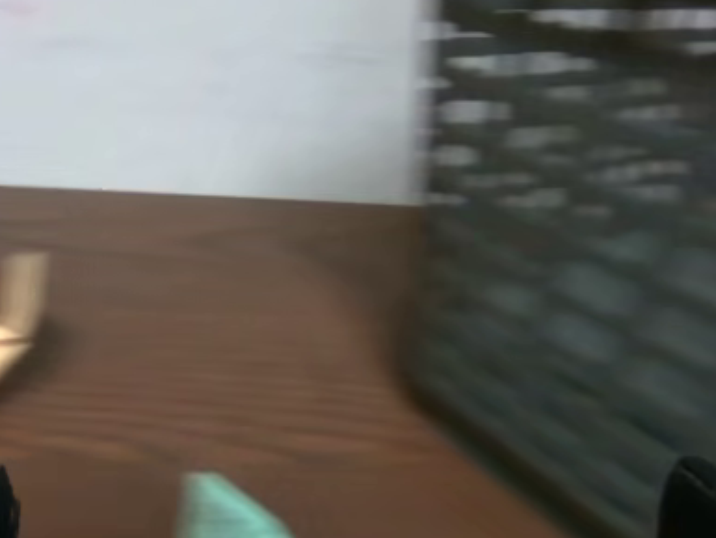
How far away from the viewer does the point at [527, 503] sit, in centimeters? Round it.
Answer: 32 centimeters
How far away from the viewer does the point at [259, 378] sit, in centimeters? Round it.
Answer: 37 centimeters
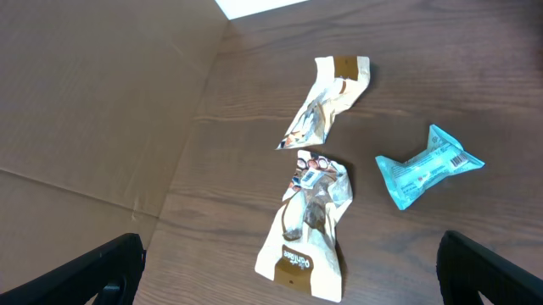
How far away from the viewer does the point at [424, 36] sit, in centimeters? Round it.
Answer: 51 centimeters
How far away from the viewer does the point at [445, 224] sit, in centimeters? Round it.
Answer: 38 centimeters
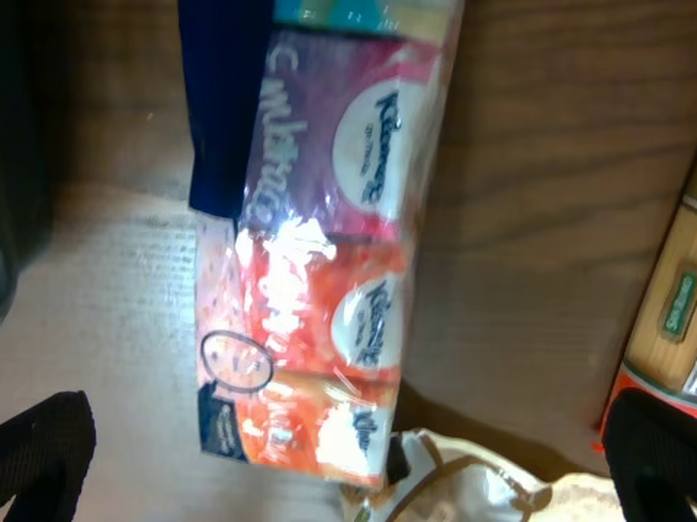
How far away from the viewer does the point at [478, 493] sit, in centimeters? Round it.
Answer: 25 centimeters
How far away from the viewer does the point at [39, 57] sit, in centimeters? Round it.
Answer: 17 centimeters
